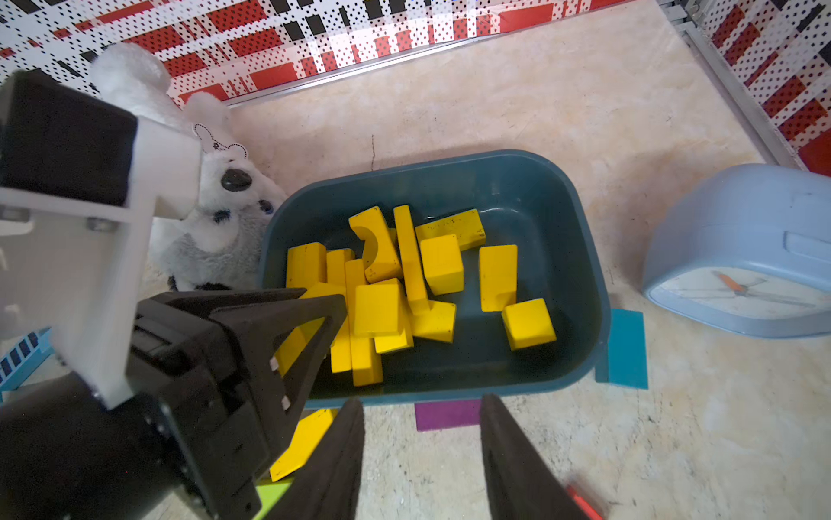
For a robot that picked up the stray yellow block at (x=526, y=318), which way would it carry it to reach the grey-and-white plush toy, left or right in the frame?
Answer: left
Judging by the camera view, is the dark teal bin at (x=520, y=192) farther away than 300 mm from the gripper's fingertips, straight-line?
Answer: no
In the frame, which way do you look from the stray yellow block at (x=526, y=318) to find the dark teal bin at (x=520, y=192): down or up?
Answer: up
